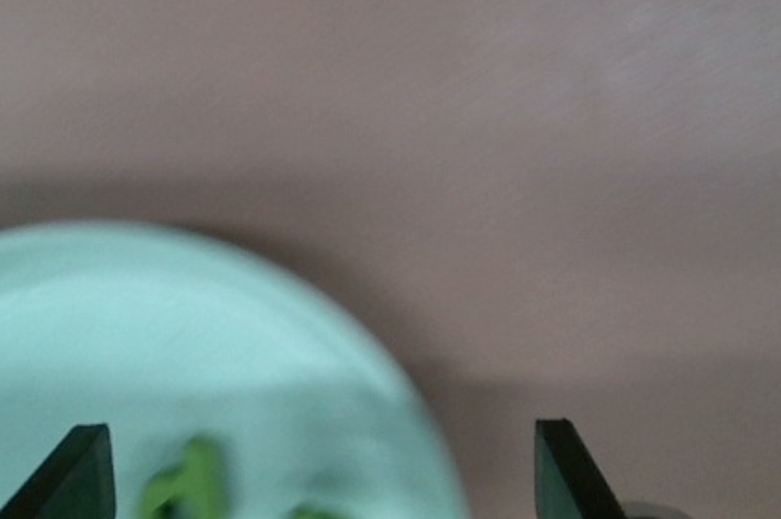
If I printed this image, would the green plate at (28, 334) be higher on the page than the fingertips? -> Yes.
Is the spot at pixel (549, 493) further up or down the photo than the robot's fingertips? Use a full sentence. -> The spot at pixel (549, 493) is further down in the photo.
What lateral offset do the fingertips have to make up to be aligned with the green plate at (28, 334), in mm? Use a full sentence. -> The off-center distance of the green plate at (28, 334) from the gripper centerline is 86 millimeters to the left.
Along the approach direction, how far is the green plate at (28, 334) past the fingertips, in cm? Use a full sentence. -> Looking down the gripper's axis, the fingertips are behind the green plate at (28, 334) by 4.0 centimeters.
